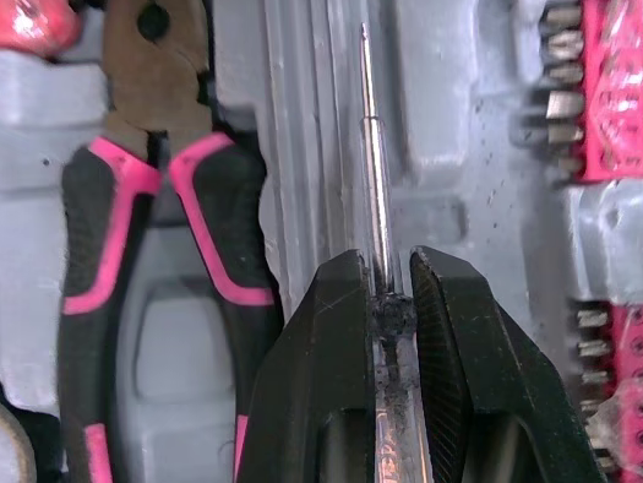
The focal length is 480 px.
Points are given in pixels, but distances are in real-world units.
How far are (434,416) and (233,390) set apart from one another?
0.214 feet

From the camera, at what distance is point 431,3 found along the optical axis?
0.388 feet

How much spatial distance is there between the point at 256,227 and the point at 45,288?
5.5 centimetres

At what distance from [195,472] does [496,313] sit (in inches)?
3.80

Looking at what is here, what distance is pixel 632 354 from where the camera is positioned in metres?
0.12

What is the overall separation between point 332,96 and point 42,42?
0.245 feet

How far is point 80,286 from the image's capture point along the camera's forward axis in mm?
119

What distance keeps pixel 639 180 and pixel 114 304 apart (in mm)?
135

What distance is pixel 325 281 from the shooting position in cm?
8.3

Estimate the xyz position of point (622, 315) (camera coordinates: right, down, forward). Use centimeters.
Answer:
(7.6, 1.9, 11.6)

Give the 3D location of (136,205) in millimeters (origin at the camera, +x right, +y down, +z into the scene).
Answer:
(-45, -9, 120)

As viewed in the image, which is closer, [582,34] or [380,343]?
[380,343]

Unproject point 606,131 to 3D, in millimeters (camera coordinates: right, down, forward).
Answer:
(72, -28, 115)

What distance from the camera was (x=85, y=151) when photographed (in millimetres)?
119

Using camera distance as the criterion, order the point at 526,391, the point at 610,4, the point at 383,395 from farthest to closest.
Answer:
the point at 610,4 → the point at 383,395 → the point at 526,391

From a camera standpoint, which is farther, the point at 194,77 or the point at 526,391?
the point at 194,77

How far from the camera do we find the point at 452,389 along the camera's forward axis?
2.51 inches

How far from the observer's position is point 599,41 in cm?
11.6

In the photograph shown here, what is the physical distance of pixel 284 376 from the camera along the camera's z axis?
6.6cm

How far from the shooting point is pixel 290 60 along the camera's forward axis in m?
0.12

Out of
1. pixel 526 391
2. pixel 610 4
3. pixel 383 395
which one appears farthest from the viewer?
pixel 610 4

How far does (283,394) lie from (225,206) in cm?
6.4

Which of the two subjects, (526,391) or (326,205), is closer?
(526,391)
